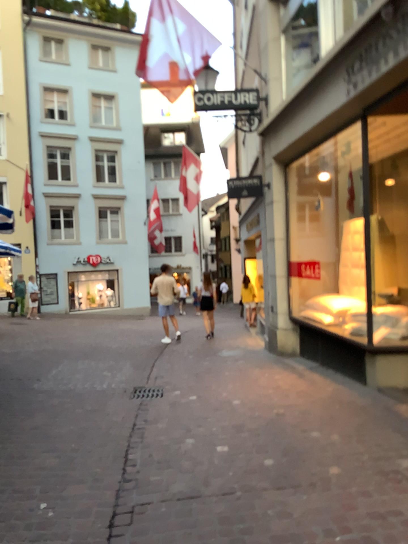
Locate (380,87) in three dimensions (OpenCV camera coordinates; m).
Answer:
(1.54, -1.55, 3.88)

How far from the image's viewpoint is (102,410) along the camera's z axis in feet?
14.2

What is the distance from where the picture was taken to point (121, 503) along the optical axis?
2654 millimetres

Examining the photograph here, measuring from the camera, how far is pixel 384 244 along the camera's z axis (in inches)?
182

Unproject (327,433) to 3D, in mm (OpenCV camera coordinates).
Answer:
(964, 1301, 3471)

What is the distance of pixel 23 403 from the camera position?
4500 mm

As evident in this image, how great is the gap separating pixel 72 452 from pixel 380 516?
2.19m

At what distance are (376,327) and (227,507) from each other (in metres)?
2.75

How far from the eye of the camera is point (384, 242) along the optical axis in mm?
4613

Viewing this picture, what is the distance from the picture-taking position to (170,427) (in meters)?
3.85

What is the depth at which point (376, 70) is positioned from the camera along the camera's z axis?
12.6 feet

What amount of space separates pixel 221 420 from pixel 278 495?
131 centimetres

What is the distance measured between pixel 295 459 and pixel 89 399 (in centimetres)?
241

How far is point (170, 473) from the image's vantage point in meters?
2.99

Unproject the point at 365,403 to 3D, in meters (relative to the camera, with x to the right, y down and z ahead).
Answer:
(1.48, 1.25, 4.06)

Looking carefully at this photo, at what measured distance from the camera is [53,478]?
2.99m
